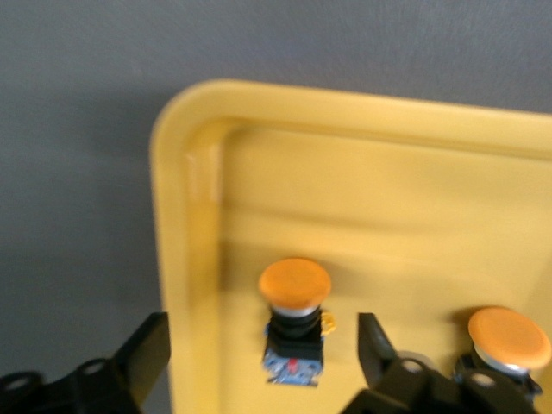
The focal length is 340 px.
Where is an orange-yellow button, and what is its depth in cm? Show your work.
Location: (291, 284)
Opposite edges: (259, 283), (330, 283)
Apparent size = 330 - 259 = 71 px
Real size: about 4.0 cm
Distance from the camera = focal length * real size / apparent size = 340 * 4.0 / 71 = 19.2 cm
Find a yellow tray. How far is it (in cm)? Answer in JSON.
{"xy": [420, 200], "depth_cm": 18.1}
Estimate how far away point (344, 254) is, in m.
0.199
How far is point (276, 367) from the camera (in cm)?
19.9
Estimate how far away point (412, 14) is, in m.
0.148
